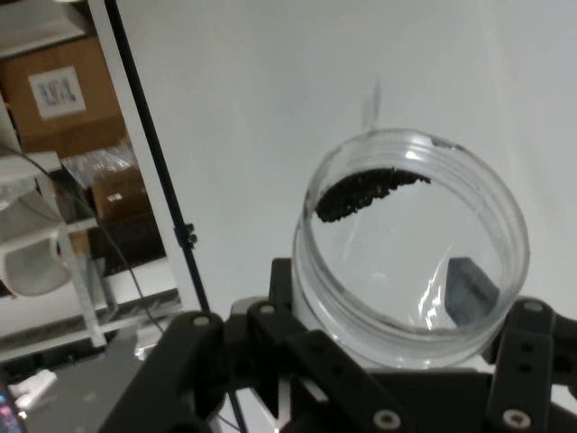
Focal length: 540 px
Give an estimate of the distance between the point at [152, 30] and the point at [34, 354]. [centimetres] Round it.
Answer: 264 centimetres.
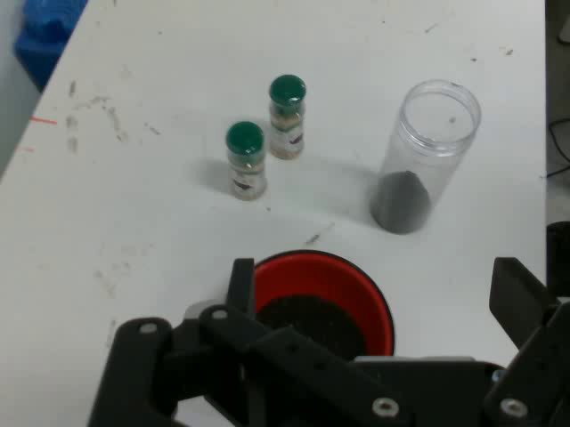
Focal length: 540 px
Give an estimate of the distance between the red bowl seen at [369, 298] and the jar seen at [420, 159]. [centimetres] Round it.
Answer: 14 centimetres.
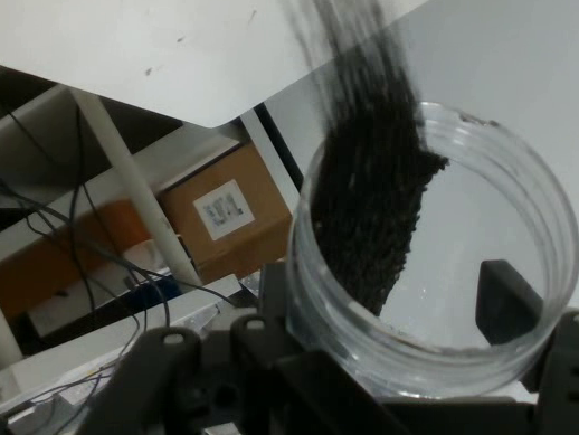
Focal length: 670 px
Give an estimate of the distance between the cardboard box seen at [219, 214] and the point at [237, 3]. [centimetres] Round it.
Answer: 85 centimetres.
